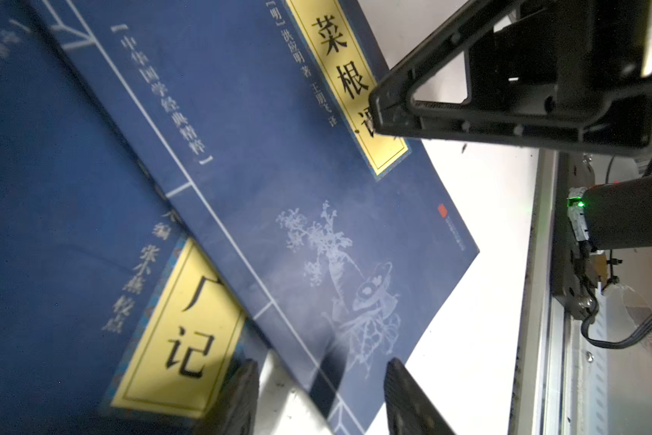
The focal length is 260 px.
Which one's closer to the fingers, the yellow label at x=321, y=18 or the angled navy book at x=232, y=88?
That's the angled navy book.
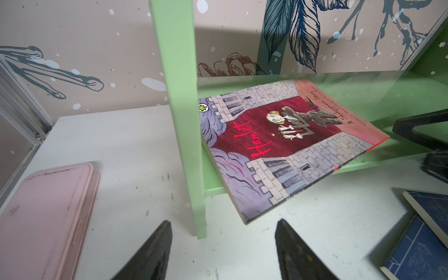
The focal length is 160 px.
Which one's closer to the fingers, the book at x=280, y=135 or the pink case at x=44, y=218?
That's the book.
